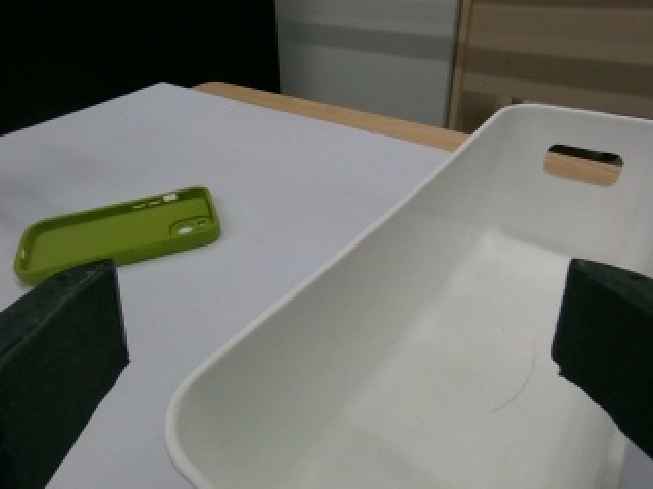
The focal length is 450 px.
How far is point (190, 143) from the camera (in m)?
0.51
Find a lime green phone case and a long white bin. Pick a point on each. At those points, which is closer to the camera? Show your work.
Lime green phone case: at (137, 229), depth ≈ 36.1 cm
Long white bin: at (386, 386), depth ≈ 22.3 cm
Comparison: 22.3 < 36.1
Closer: long white bin
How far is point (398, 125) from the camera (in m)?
0.55
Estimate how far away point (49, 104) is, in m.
1.07
